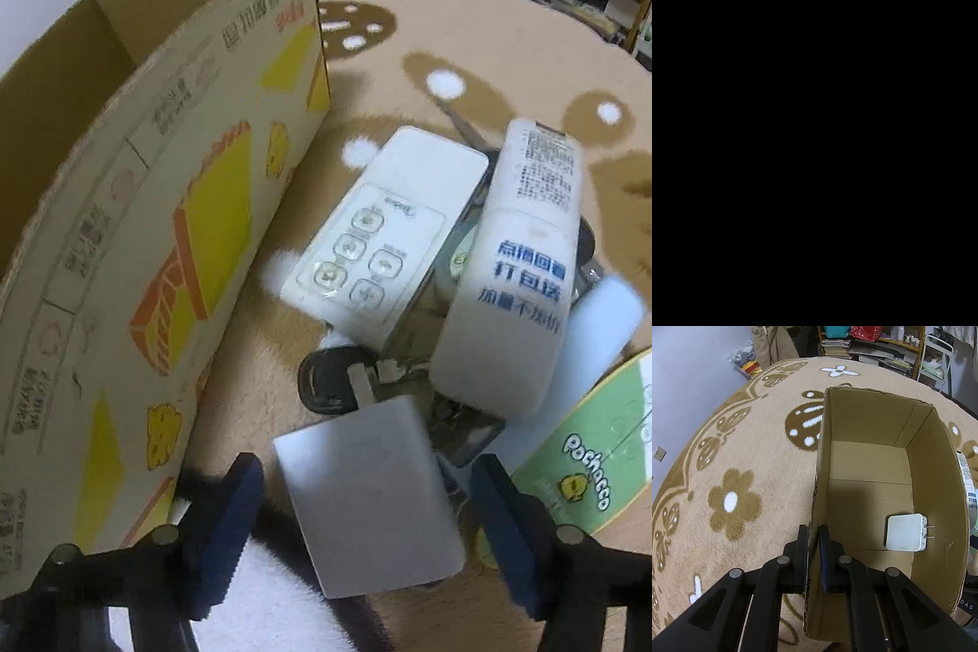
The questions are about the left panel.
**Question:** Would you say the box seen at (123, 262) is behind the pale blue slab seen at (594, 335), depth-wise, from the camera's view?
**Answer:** No

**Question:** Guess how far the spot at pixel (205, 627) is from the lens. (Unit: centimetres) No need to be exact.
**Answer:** I'd say 12 cm.

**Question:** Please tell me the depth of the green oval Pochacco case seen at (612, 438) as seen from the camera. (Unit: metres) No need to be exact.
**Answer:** 0.12 m.

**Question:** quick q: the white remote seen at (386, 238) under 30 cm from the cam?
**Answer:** Yes

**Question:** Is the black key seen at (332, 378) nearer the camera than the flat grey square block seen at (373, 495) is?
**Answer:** No

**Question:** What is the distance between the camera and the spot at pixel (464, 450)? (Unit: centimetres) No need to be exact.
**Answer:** Its depth is about 12 cm.

